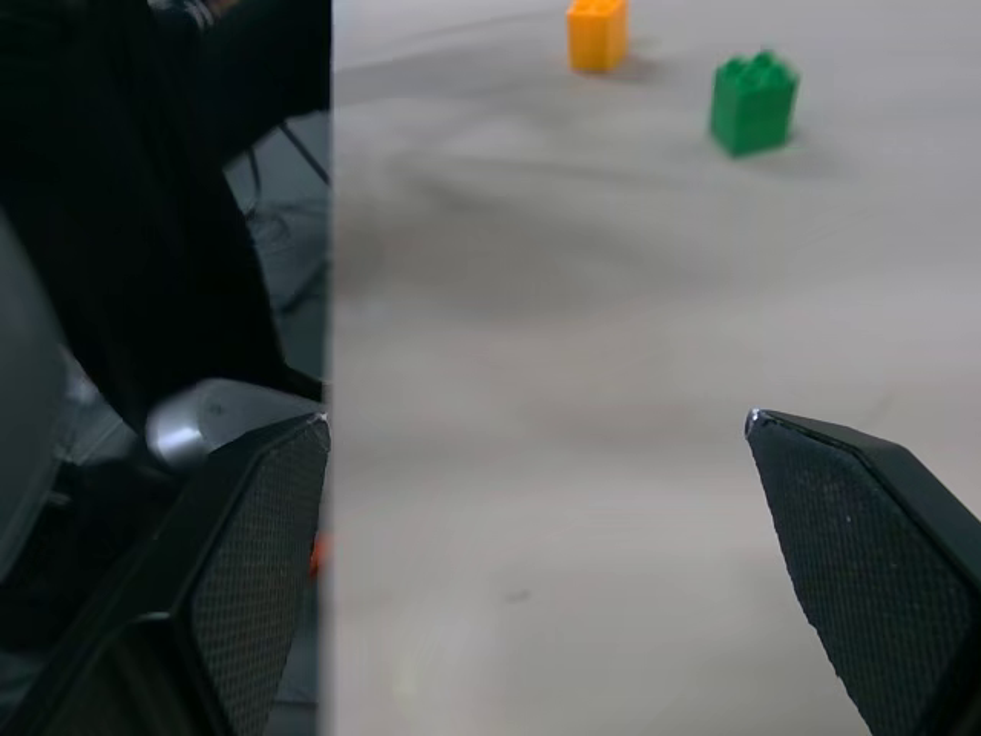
> Does the green cube near <754, 92> come after or before the image centre in a right-to-left scan?
A. after
B. before
B
> Suppose each object is pasted where the other one was. Is the green cube near <754, 92> now to the left or right of the yellow-orange cube near <593, 42>?
A. left
B. right
A
